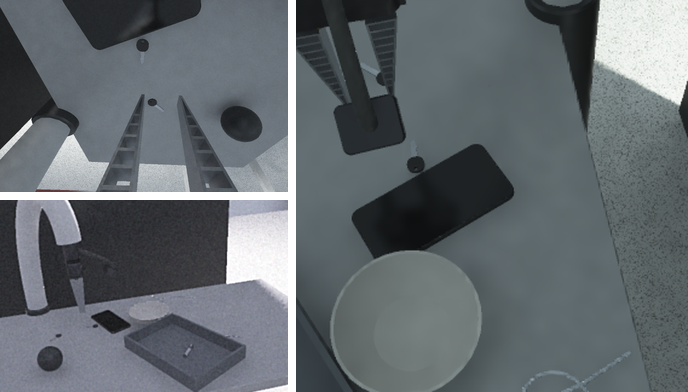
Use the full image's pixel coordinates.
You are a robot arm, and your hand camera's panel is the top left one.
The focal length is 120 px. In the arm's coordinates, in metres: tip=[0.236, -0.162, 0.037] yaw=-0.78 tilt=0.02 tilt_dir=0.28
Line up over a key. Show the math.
Key: at (142, 48)
Spot straight below the gripper: (159, 65)
Offset right in the image: about -0.027 m
Offset up in the image: about 0.030 m
Image right, in the arm's axes = (cos(yaw), sin(yaw)) = (cos(-0.78), sin(-0.78)) = (0.711, -0.703)
Image up, in the arm's axes = (-sin(yaw), cos(yaw)) = (0.703, 0.711)
Move = offset right * image right + offset up * image up = -0.027 * (0.711, -0.703) + 0.030 * (0.703, 0.711) = (0.002, 0.040) m
Target = tip + move = (0.236, -0.162) + (0.002, 0.040) = (0.238, -0.122) m
Distance to move = sqrt(0.002^2 + 0.040^2) = 0.040 m
Lined up to begin with (within 0.02 m)? 0.040 >= 0.02, so no
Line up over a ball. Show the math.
Ball: at (241, 124)
Spot straight below the gripper: (159, 65)
Offset right in the image: about 0.147 m
Offset up in the image: about -0.084 m
Image right, in the arm's axes = (cos(yaw), sin(yaw)) = (cos(-0.78), sin(-0.78)) = (0.711, -0.703)
Image up, in the arm's axes = (-sin(yaw), cos(yaw)) = (0.703, 0.711)
Move = offset right * image right + offset up * image up = 0.147 * (0.711, -0.703) + (-0.084) * (0.703, 0.711) = (0.045, -0.163) m
Target = tip + move = (0.236, -0.162) + (0.045, -0.163) = (0.281, -0.325) m
Distance to move = sqrt(0.045^2 + (-0.163)^2) = 0.169 m
Lined up to begin with (within 0.02 m)? 0.169 >= 0.02, so no
